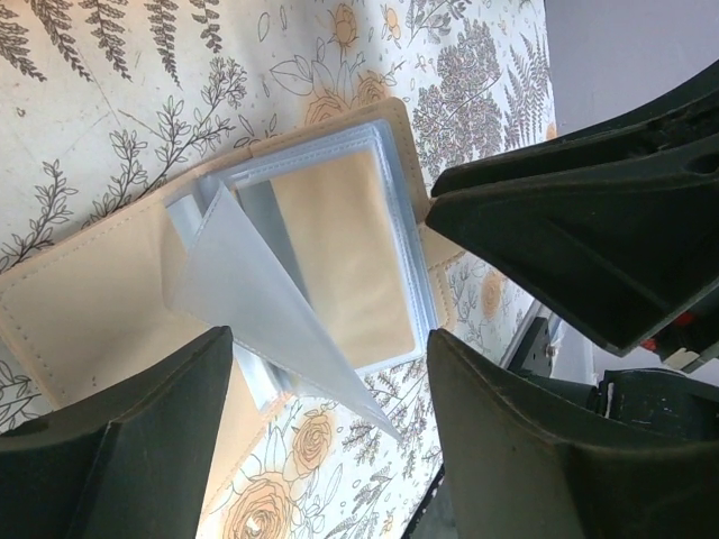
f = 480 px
[request] What's the distance from my viewpoint to the point at <415, 175>?
A) 3.4 inches
B) 0.9 inches
C) 6.7 inches
D) 1.7 inches
[reply] C
[request] So how far away from us is the point at <485, 483> in this picture?
A) 3.7 inches
B) 1.8 inches
C) 7.6 inches
D) 15.7 inches
[reply] A
[request] How far is the point at <5, 512> from me, looking through this camera?
A) 0.4 inches
B) 1.1 inches
C) 0.6 inches
D) 2.0 inches
[reply] D
[request] Is the gap between the camera and the point at <669, 94> smaller than 5 inches?
A) No
B) Yes
[reply] A
[request] The point at <419, 58> or the point at <255, 144>, farther from camera?
A) the point at <255, 144>
B) the point at <419, 58>
[reply] B
[request] What's the straight distance from the point at <419, 58> over to the point at <255, 144>?
A) 6.1 inches
B) 1.8 inches
C) 2.7 inches
D) 4.0 inches
[reply] A
